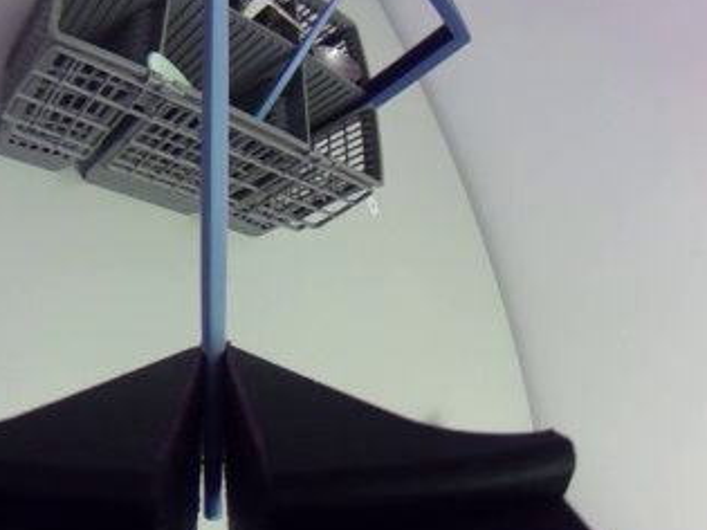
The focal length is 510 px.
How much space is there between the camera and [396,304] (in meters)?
0.518

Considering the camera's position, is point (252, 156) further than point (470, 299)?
No

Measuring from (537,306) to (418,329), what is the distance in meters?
0.286

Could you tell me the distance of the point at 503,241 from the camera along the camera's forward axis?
2.447 feet

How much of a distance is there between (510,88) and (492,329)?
1.097 ft

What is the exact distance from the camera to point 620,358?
67.6 centimetres

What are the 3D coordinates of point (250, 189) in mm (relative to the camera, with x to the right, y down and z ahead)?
(-62, -45, 300)

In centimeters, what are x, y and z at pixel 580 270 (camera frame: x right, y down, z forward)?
(33.2, 1.3, 68.9)

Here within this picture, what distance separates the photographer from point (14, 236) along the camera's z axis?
23.9 centimetres

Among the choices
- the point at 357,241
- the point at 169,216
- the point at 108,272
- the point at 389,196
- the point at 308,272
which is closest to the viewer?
the point at 108,272

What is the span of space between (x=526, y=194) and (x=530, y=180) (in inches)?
0.81

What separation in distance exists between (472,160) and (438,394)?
363 millimetres

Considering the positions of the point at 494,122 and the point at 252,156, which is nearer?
the point at 252,156

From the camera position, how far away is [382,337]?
486 mm

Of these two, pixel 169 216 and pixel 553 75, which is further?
pixel 553 75

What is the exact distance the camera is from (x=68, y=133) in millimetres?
221

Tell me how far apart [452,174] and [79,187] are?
550 mm

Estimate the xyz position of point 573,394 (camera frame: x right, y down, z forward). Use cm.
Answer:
(35.0, 19.9, 72.6)

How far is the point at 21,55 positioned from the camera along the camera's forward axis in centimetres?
21.4

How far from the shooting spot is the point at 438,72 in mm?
736

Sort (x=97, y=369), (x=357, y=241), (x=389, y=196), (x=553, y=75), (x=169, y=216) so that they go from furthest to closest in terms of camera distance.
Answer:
(x=553, y=75), (x=389, y=196), (x=357, y=241), (x=169, y=216), (x=97, y=369)

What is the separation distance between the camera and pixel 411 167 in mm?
630

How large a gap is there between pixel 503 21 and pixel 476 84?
0.340 ft
